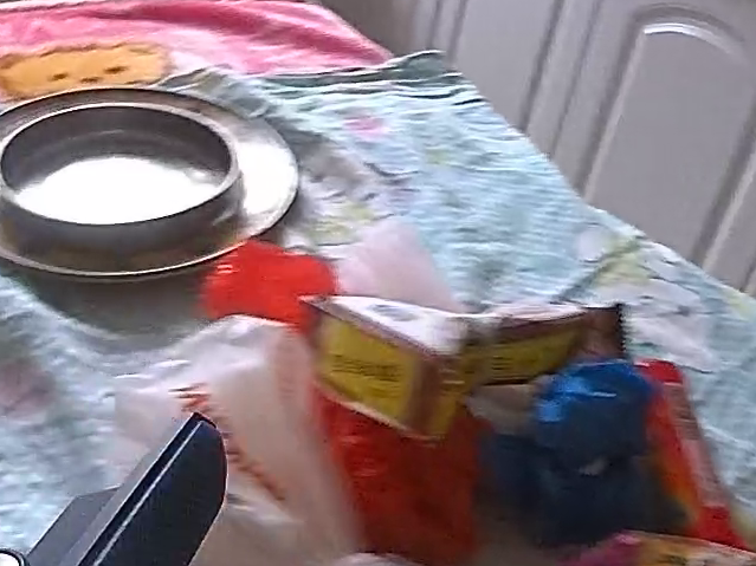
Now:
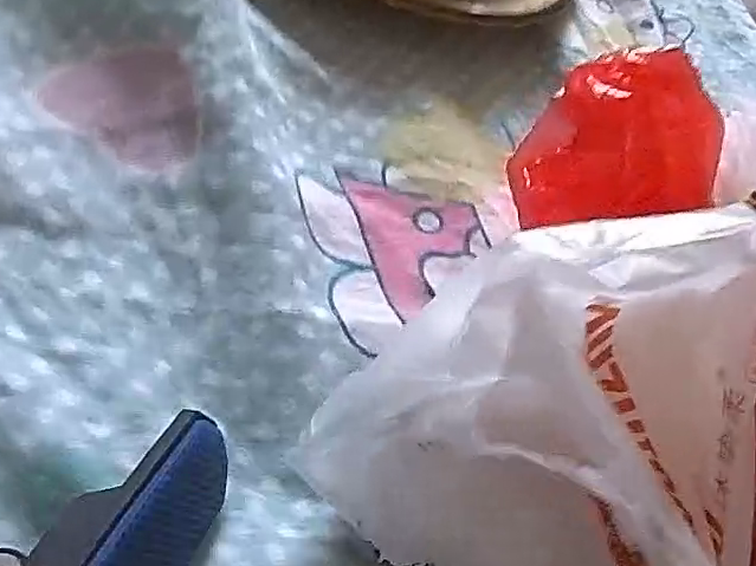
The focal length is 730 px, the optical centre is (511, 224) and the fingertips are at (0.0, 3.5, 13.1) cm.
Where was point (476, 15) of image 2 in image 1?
[206, 261]
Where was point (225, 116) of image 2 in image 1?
[54, 379]
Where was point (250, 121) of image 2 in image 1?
[68, 377]
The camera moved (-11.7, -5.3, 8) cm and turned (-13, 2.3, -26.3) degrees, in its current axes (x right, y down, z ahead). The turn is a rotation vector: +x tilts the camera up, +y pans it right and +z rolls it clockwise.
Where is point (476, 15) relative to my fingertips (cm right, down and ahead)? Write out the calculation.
Match in image 1: (206, 261)
Lens distortion: too large to triangulate
Estimated depth ≈ 21.5 cm
Right of the camera ≈ -1.1 cm
Down from the camera ≈ -6.3 cm
Offset = (right, down, depth) - fingertips = (-1.1, -6.3, 21.5) - (0.0, 3.5, 13.1) = (-1.1, -9.8, 8.4) cm
Between the fingers? no
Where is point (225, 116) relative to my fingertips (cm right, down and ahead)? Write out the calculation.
Match in image 1: (54, 379)
Lens distortion: too large to triangulate
Estimated depth ≈ 14.1 cm
Right of the camera ≈ -5.9 cm
Down from the camera ≈ -2.2 cm
Offset = (right, down, depth) - fingertips = (-5.9, -2.2, 14.1) - (0.0, 3.5, 13.1) = (-5.9, -5.7, 1.0) cm
Between the fingers? no
